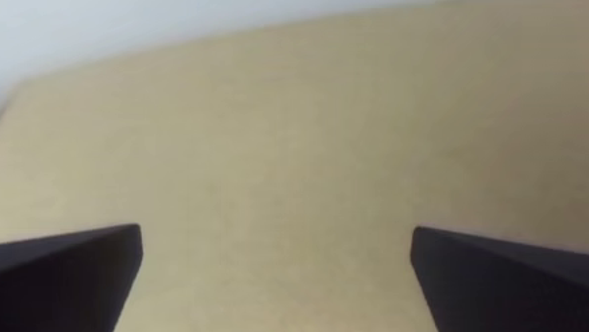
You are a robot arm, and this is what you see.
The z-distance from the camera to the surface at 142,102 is 43.8 cm.
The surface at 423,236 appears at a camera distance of 10.4 cm.
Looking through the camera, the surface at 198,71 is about 47.9 cm away.
